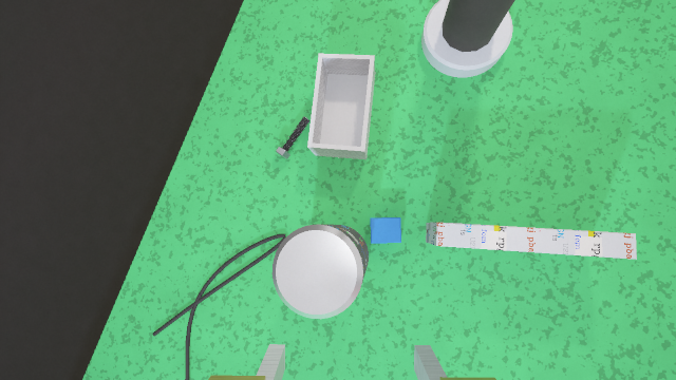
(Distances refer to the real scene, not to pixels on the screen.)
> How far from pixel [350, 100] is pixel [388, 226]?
0.146 m
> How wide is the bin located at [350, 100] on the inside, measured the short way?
0.049 m
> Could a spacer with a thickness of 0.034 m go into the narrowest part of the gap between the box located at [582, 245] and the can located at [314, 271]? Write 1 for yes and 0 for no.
1
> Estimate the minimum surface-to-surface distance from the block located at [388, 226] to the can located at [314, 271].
0.006 m
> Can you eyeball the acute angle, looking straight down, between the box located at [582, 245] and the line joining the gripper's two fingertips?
3 degrees
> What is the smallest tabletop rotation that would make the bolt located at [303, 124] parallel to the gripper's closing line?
55 degrees
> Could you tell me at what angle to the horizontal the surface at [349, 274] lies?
0 degrees
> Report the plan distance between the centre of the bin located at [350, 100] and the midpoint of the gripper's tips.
0.175 m
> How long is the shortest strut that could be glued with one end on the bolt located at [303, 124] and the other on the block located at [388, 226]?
0.112 m
